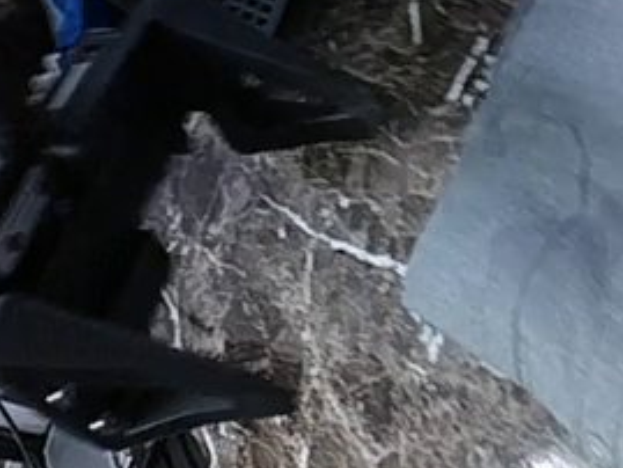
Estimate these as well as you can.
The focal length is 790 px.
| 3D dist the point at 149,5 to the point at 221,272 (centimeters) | 36 |
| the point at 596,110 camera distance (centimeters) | 29 |
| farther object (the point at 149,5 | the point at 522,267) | point at 522,267 |
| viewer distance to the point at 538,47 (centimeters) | 32 |
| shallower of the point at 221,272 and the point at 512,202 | point at 512,202 |
